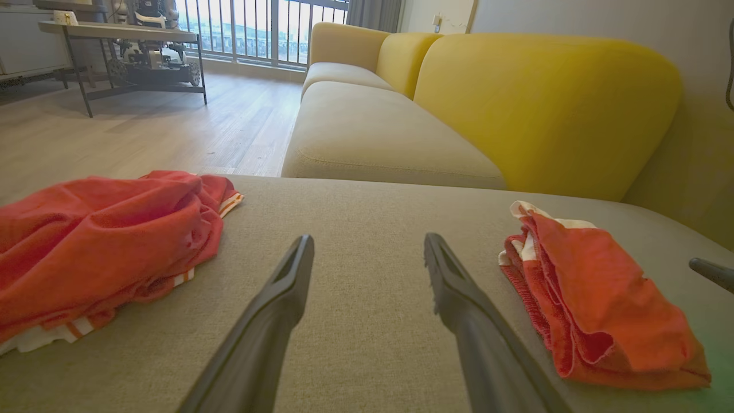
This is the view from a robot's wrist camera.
**How far are the yellow sofa at pixel x=545, y=109 and the spot at pixel x=69, y=343 from each other?**
87.7 centimetres

**Between the metal-legged table at pixel x=115, y=31 and the pale wall at pixel x=573, y=18, what's the distance?**
211.9 centimetres

**how far between the spot at pixel x=70, y=72 and the spot at pixel x=77, y=193**
293.0 centimetres

**Is the metal-legged table at pixel x=115, y=31 further back in the scene than the yellow sofa at pixel x=545, y=109? Yes or no?**
yes

**the depth at the pale wall at pixel x=573, y=18?**
91.8 centimetres

**Which of these two is further from the camera: the spot at pixel x=365, y=312, the spot at pixel x=164, y=17?**
the spot at pixel x=164, y=17

